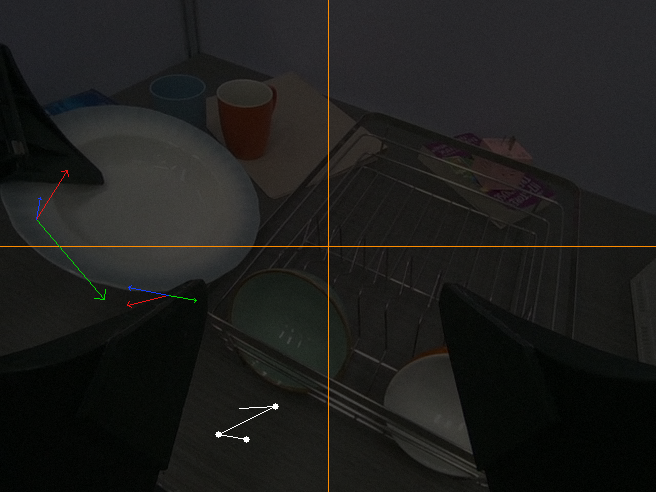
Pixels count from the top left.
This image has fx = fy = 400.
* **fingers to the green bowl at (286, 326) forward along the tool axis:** 0.104 meters
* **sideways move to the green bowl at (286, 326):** 0.039 meters left
